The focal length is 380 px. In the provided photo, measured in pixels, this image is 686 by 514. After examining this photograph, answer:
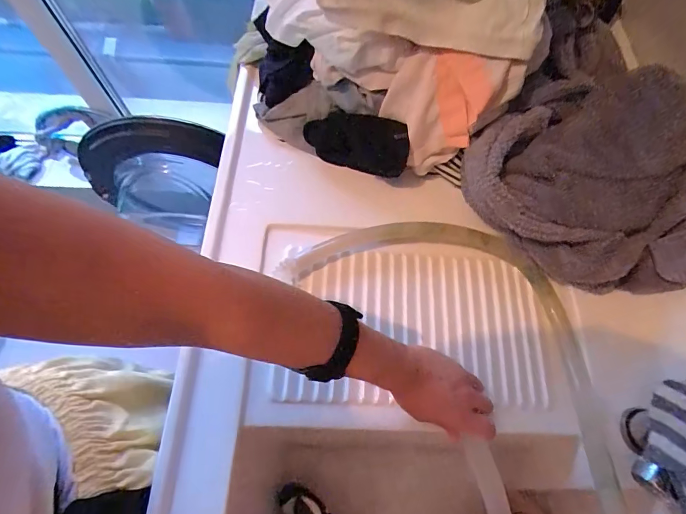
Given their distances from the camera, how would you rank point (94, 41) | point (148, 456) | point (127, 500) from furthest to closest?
point (94, 41) > point (148, 456) > point (127, 500)

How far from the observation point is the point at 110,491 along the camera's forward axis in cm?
35.4

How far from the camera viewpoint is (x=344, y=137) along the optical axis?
1.743 ft

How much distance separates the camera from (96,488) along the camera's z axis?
1.135 ft

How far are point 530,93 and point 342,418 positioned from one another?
0.451 m

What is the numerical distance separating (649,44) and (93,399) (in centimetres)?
101.0

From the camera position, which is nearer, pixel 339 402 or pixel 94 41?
pixel 339 402

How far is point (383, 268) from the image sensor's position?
525 mm

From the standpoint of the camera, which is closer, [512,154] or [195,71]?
[512,154]

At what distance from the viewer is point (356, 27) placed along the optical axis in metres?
0.404

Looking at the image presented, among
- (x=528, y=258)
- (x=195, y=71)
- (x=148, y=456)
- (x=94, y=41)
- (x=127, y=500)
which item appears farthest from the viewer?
(x=94, y=41)

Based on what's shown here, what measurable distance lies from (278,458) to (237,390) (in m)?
0.195

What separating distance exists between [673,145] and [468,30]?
261 millimetres

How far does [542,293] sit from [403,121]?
0.969 ft

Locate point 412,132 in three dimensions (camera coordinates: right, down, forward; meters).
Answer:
(0.091, -0.163, 0.497)

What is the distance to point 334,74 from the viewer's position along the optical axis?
488 mm

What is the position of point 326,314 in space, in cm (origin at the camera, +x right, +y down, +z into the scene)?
(-1.3, 4.8, 32.6)

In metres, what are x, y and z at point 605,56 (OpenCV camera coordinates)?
(0.358, -0.273, 0.506)

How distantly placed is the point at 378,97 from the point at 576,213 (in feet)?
0.902

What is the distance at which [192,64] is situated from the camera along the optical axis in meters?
1.358

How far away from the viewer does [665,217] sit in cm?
42.5

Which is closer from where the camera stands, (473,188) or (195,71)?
(473,188)

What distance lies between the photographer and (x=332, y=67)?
1.573ft
